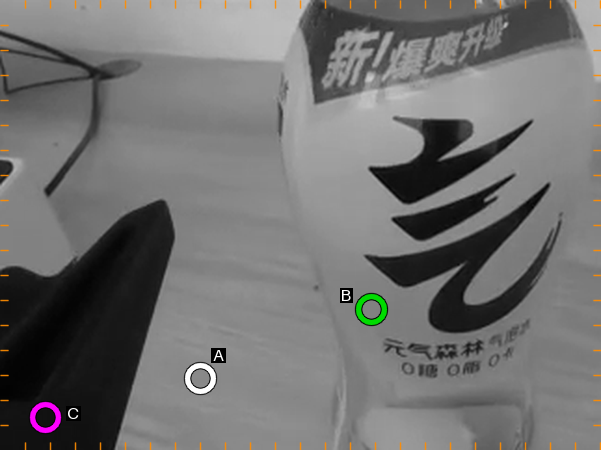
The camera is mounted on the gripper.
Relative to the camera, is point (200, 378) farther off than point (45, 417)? yes
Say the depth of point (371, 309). 125 millimeters
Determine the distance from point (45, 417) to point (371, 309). 68 millimeters
